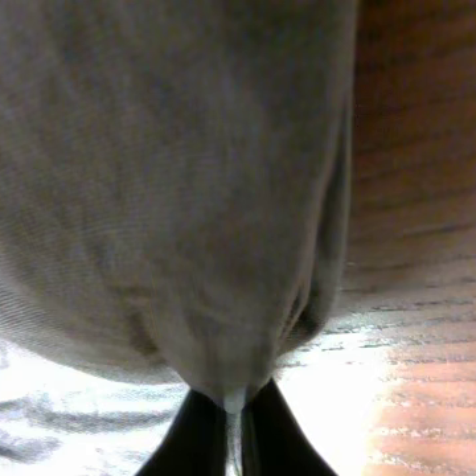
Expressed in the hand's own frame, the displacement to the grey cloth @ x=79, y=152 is 2 cm left, 6 cm up and 1 cm back.
